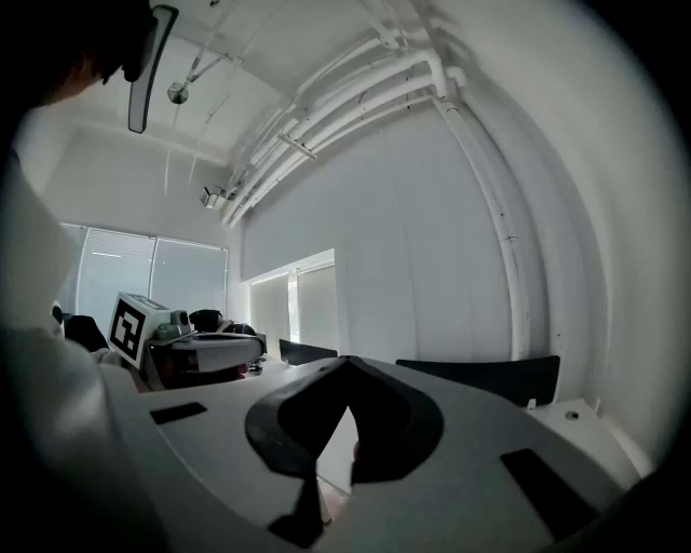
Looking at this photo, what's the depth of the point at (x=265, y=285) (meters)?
2.31 m
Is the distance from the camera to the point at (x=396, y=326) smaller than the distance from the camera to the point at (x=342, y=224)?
Yes
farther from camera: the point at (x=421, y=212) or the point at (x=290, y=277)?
The point at (x=290, y=277)
